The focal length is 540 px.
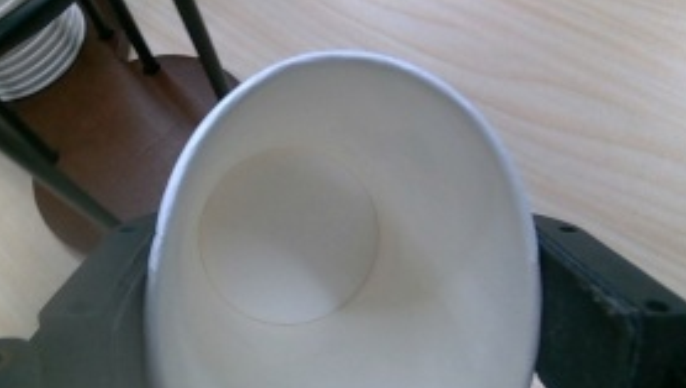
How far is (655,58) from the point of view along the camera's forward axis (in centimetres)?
25.1

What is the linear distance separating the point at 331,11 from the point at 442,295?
205 mm

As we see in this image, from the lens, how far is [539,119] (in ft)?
0.791

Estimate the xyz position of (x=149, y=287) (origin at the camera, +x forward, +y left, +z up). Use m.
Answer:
(0.075, 0.028, -0.014)

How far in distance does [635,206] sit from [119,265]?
0.676ft

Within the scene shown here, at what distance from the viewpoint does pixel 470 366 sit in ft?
0.311

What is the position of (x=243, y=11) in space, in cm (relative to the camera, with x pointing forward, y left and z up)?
(28.4, 5.3, 9.7)

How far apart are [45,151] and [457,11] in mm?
206

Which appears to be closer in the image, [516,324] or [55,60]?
[516,324]

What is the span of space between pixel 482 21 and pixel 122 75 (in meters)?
0.177

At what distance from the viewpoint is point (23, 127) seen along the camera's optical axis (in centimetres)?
21.7

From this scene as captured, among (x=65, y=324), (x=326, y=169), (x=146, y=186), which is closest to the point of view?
(x=65, y=324)

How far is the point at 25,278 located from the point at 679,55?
0.997 ft

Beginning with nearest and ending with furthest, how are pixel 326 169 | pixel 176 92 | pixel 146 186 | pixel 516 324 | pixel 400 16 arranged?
pixel 516 324 < pixel 326 169 < pixel 146 186 < pixel 176 92 < pixel 400 16

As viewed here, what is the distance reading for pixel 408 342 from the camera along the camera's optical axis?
114 mm

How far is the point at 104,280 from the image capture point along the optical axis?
2.82 inches

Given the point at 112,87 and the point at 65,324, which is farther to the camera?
the point at 112,87

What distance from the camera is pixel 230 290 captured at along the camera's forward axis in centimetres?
14.5

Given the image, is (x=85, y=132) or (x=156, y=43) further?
(x=156, y=43)

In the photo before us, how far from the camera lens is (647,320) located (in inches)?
2.68

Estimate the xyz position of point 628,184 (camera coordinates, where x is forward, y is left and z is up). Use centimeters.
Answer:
(22.5, -11.3, 0.4)

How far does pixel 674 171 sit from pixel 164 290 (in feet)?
0.715

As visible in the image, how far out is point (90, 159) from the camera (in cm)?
23.5
